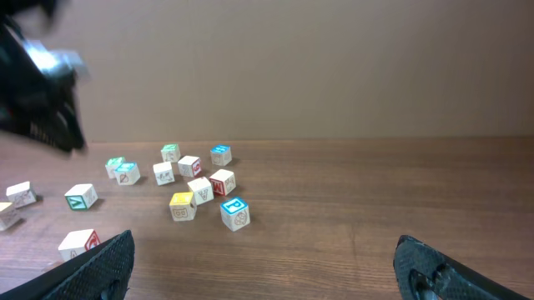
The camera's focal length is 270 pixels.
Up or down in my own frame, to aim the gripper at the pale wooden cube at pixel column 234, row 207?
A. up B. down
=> B. down
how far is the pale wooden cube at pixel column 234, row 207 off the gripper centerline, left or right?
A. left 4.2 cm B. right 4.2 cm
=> A. left 4.2 cm
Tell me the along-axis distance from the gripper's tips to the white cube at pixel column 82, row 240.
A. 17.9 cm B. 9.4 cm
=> A. 17.9 cm
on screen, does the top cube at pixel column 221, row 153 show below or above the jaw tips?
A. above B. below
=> A. above
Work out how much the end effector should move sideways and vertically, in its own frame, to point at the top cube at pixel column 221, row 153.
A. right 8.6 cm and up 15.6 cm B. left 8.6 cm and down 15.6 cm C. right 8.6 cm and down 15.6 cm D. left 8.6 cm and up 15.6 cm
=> B. left 8.6 cm and down 15.6 cm
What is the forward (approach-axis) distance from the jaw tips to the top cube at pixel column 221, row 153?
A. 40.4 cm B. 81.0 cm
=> A. 40.4 cm
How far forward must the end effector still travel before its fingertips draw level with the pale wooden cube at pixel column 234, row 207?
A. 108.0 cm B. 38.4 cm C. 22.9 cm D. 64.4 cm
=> C. 22.9 cm
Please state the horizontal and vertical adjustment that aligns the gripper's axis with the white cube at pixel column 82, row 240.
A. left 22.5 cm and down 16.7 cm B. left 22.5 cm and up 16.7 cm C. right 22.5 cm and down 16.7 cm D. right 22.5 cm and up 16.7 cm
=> A. left 22.5 cm and down 16.7 cm
